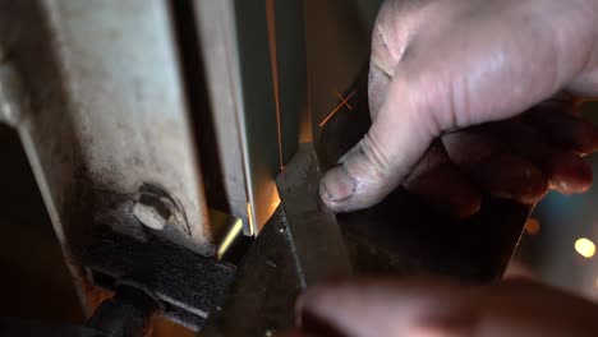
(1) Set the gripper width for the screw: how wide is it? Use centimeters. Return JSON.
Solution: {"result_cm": 1.3}
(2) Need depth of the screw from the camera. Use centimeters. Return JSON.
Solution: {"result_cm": 30.8}
